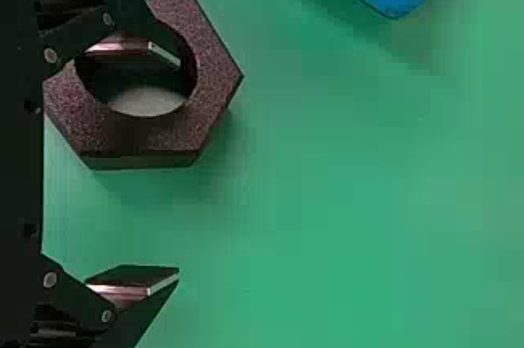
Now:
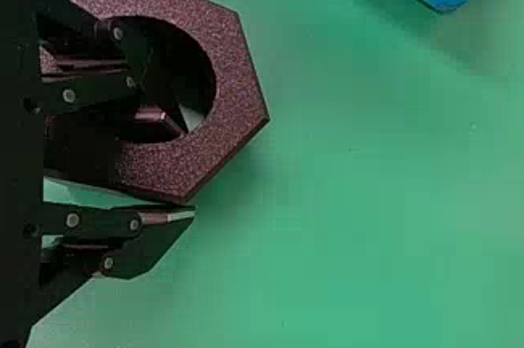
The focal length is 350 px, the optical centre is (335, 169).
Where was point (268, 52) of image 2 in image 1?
hidden
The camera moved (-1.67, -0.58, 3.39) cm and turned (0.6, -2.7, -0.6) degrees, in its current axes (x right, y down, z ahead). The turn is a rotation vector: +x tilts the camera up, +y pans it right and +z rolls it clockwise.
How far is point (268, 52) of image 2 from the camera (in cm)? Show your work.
Same point in image 1: hidden, so can't triangulate
Depth by eye: about 22.4 cm
